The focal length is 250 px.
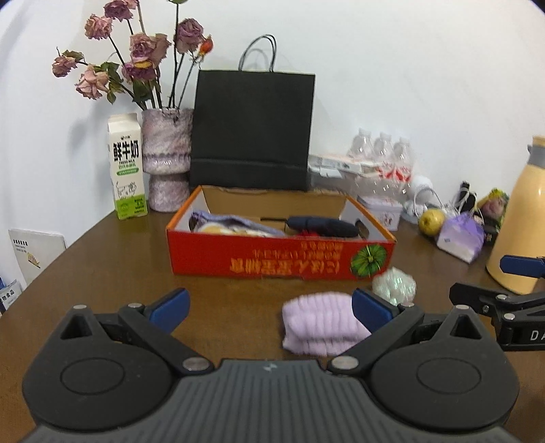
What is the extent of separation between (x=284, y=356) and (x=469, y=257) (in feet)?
1.541

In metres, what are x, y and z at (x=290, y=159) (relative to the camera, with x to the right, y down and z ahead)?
(0.040, -0.143, 0.525)

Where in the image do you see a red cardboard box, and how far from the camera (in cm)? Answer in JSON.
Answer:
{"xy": [279, 260], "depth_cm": 34.4}

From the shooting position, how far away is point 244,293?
0.329 m

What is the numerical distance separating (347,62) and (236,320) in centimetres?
64.1

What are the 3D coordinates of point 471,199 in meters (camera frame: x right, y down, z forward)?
(0.652, -0.090, 0.636)

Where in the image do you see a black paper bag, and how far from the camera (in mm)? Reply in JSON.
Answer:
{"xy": [252, 130], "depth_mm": 504}

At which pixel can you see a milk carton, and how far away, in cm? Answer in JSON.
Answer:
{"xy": [127, 167], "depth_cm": 47.8}

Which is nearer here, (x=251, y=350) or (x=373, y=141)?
(x=251, y=350)

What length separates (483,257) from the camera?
18.25 inches

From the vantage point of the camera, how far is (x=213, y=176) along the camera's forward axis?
0.535m

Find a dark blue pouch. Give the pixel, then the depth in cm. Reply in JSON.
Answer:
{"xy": [320, 224], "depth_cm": 41.2}

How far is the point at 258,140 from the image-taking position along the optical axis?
0.513 metres

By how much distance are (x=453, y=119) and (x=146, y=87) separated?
2.774 ft

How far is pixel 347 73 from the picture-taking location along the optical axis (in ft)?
1.803

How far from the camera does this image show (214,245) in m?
0.329

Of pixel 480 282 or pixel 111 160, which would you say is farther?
pixel 111 160

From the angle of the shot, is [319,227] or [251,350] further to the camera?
[319,227]

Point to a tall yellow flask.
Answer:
[517,218]

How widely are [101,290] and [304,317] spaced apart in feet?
0.907

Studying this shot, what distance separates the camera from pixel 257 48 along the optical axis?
522mm

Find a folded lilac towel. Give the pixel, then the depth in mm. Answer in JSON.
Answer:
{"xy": [320, 323], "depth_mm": 224}

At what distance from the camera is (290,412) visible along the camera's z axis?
4.2 cm
